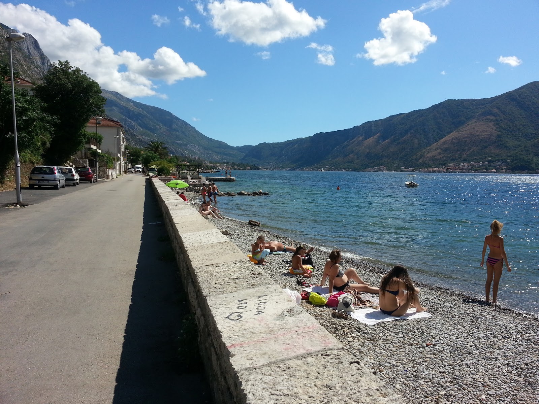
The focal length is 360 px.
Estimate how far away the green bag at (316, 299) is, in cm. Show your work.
Edge pixels: (309, 296), (326, 302)
Real size ≈ 31.8 cm
Size in the image = √((326 − 309)² + (302 − 296)²) = 18 px
Distance from the camera = focal length × real size ÷ size in the image = 360 × 31.8 ÷ 18 = 636.0 cm
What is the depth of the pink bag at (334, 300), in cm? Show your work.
Edge pixels: (339, 291), (331, 307)
Real size ≈ 30.9 cm
Size in the image = √((339 − 331)² + (307 − 291)²) = 18 px
Distance from the camera = focal length × real size ÷ size in the image = 360 × 30.9 ÷ 18 = 618.0 cm
